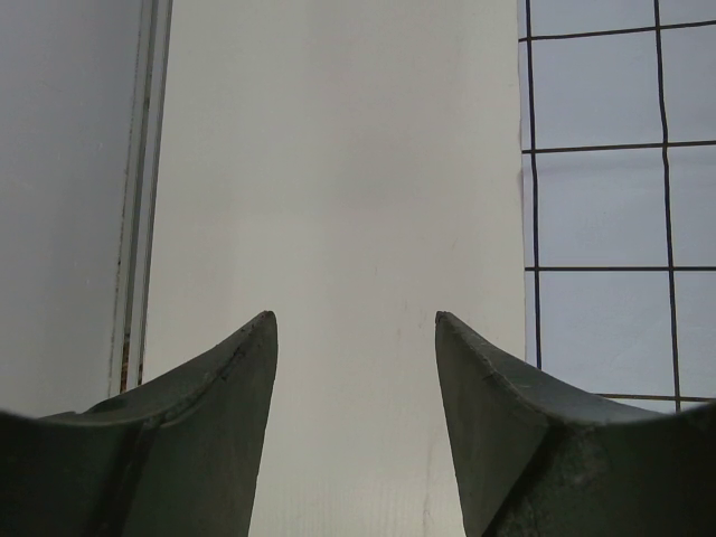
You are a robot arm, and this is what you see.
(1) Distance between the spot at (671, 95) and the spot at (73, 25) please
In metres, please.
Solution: roughly 0.447m
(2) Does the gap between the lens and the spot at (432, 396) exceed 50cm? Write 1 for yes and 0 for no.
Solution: 0
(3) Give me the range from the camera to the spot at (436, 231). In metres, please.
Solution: Maybe 0.306m.
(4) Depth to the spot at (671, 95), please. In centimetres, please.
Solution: It's roughly 28.6cm from the lens.
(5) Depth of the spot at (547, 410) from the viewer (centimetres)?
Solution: Looks like 6.8cm.
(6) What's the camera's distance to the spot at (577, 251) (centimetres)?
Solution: 28.8cm or so.
